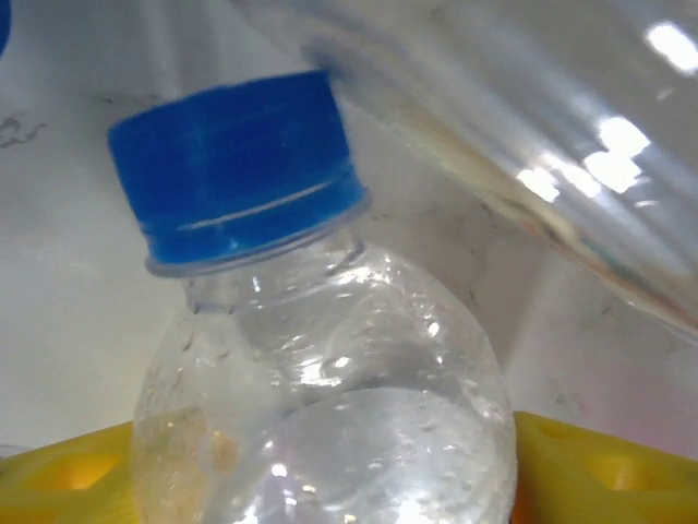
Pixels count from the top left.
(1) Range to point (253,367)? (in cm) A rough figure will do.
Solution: The depth is 7 cm.
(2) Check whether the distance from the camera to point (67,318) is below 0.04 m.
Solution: Nope.
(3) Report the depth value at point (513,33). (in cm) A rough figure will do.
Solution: 8 cm, roughly.
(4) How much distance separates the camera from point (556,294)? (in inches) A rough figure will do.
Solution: Around 4 in.
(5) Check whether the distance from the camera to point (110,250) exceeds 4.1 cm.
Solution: Yep.
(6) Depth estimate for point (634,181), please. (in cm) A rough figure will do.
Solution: That's 10 cm.
